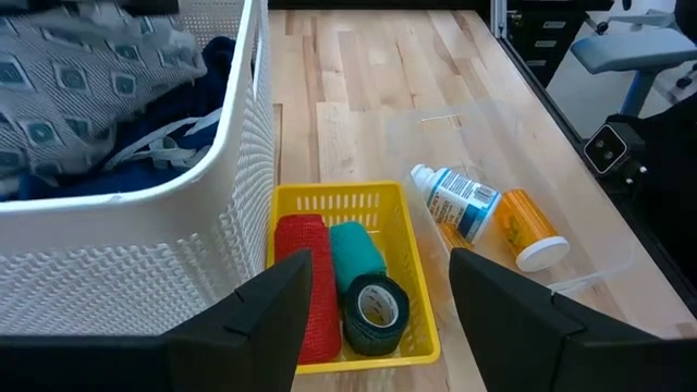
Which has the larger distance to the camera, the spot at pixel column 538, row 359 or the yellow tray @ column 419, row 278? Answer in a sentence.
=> The yellow tray @ column 419, row 278 is more distant.
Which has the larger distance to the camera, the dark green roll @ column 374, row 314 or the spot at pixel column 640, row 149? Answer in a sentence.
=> The spot at pixel column 640, row 149 is more distant.
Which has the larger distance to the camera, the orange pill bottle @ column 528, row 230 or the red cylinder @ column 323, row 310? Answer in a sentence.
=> The orange pill bottle is more distant.
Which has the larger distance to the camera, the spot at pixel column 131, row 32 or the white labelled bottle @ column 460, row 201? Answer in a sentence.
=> The white labelled bottle @ column 460, row 201 is more distant.
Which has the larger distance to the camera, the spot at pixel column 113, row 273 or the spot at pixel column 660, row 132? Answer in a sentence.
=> The spot at pixel column 660, row 132 is more distant.
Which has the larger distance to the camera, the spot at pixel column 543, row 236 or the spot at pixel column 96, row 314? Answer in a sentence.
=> The spot at pixel column 543, row 236 is more distant.
